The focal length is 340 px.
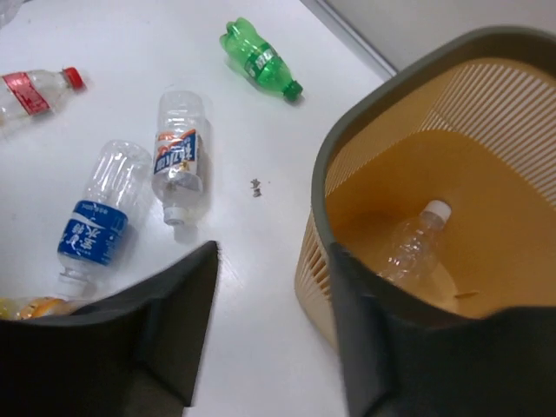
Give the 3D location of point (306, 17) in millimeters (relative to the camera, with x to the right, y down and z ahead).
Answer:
(40, -370, 666)

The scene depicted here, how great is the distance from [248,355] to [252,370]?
18 mm

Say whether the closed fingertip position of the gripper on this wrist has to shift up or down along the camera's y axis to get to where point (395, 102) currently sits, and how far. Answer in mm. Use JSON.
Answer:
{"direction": "up", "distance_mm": 91}

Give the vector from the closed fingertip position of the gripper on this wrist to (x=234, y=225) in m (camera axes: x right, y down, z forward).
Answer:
(-0.068, 0.009, 0.343)

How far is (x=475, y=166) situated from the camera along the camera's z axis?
13.95 inches

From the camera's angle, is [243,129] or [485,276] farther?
[243,129]

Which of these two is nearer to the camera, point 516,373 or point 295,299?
point 516,373

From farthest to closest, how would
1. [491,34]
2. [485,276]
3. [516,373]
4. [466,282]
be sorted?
[466,282], [485,276], [491,34], [516,373]

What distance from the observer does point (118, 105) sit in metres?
0.549

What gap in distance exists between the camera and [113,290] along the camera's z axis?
1.451 feet

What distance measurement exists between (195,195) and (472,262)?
0.375 m

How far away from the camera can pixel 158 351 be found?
8.1 cm

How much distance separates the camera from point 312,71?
614mm

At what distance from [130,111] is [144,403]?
55.4cm

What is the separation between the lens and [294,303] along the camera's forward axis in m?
0.458

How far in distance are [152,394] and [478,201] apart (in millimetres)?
394

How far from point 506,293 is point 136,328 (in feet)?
1.446

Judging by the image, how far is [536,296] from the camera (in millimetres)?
349

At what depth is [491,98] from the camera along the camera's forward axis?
0.289m

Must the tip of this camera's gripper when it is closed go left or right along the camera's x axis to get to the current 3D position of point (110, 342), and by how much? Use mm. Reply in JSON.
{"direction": "left", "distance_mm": 25}

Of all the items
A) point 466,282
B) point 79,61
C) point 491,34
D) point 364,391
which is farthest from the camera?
point 79,61

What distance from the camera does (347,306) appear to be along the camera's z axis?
0.345 ft

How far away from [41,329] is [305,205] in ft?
1.556

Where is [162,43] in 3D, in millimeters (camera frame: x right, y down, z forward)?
(-220, -290, 605)

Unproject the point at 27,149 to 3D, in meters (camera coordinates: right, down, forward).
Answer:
(-0.388, -0.084, 0.506)

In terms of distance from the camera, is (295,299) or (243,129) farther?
(243,129)

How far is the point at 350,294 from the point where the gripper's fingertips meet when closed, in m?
0.054
